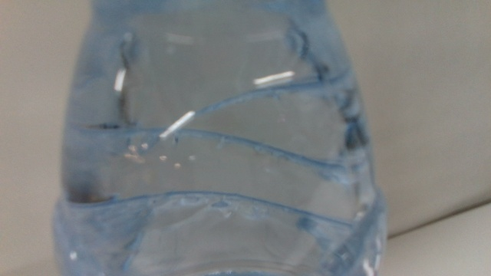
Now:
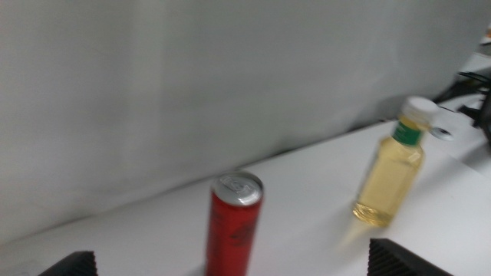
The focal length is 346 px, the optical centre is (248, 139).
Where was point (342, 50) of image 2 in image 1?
out of view
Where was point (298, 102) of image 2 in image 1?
out of view
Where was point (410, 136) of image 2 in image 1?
out of view
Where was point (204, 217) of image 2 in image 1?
out of view
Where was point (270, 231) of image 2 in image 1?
out of view
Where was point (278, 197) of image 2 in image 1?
out of view
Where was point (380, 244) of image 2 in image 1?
on the gripper
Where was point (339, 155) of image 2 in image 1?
out of view
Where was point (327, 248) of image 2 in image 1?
out of view
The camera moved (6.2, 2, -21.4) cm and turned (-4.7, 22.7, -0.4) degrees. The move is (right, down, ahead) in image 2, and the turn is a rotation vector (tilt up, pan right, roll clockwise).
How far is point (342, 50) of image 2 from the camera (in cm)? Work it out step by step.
Match in image 1: out of view, so can't triangulate
Depth by eye ≈ 59.0 cm
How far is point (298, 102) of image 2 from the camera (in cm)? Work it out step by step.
Match in image 1: out of view, so can't triangulate
Depth by eye ≈ 59.7 cm
